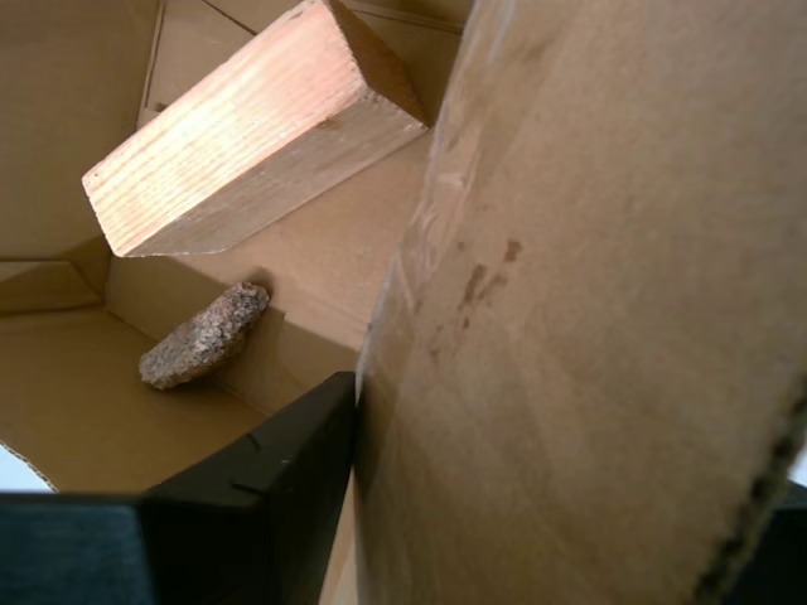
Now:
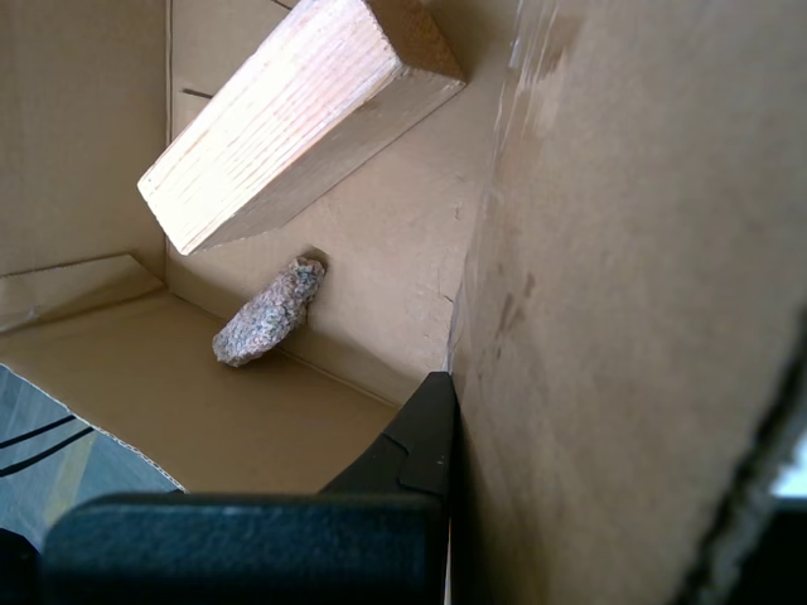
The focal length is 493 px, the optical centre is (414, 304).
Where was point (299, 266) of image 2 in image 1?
[243, 289]
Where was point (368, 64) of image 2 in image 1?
[335, 82]
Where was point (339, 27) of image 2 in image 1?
[310, 45]
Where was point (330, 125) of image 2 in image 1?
[290, 136]
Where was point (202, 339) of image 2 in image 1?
[130, 359]
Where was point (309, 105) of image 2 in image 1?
[272, 115]
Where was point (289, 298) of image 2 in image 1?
[227, 320]
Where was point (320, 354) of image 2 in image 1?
[254, 387]
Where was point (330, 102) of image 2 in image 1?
[293, 114]
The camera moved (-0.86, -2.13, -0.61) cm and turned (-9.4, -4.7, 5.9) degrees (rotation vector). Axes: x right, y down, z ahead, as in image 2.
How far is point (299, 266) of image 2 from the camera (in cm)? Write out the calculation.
In image 1: (243, 289)
Lens distortion: small
Corrected for the turn = (243, 289) rotated by (9.4, 4.7, -5.9) degrees = (280, 224)
Shift in y = 224 - 266 = -42 px
Pixels from centre = 224 - 304 = -80 px
Depth = (focal length * move down - pixels from centre * move ahead) / shift = (493 * (-2.13) - (-80) * (-0.61)) / (-42) = (-1050.09 - 48.8) / (-42) = -1098.89 / (-42) = 26.2 cm
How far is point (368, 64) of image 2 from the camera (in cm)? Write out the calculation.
In image 1: (335, 82)
Lens distortion: small
Corrected for the turn = (335, 82) rotated by (9.4, 4.7, -5.9) degrees = (342, -12)
Shift in y = -12 - 64 = -76 px
Pixels from centre = -12 - 304 = -316 px
Depth = (focal length * move down - pixels from centre * move ahead) / shift = (493 * (-2.13) - (-316) * (-0.61)) / (-76) = (-1050.09 - 192.76) / (-76) = -1242.85 / (-76) = 16.4 cm
